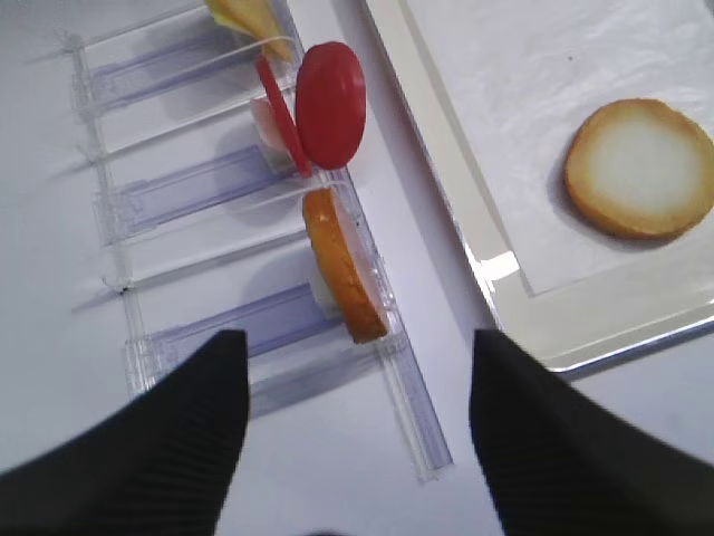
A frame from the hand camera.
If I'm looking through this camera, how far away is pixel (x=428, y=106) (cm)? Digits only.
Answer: 40.5
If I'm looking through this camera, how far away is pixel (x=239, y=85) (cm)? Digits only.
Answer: 43.0
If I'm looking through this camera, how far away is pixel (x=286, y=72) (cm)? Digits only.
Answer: 41.3
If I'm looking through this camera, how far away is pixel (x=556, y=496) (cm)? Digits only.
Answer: 7.5
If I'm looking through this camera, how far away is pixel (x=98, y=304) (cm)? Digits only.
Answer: 39.0
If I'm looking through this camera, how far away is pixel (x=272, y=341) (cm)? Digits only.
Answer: 37.0
